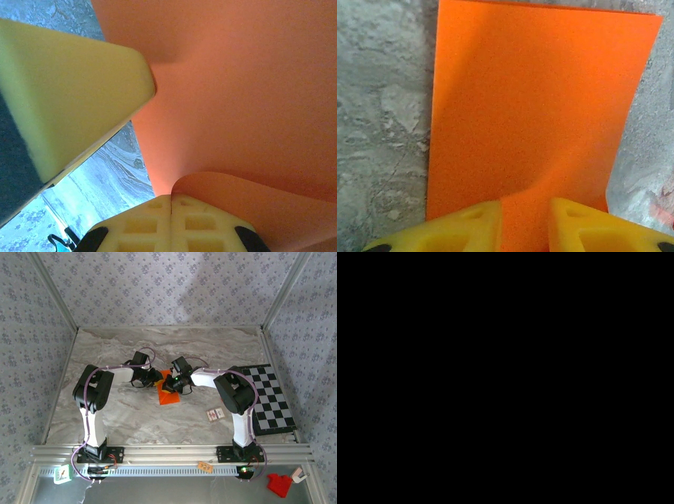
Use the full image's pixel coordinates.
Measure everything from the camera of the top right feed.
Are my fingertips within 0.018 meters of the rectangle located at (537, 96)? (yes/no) No
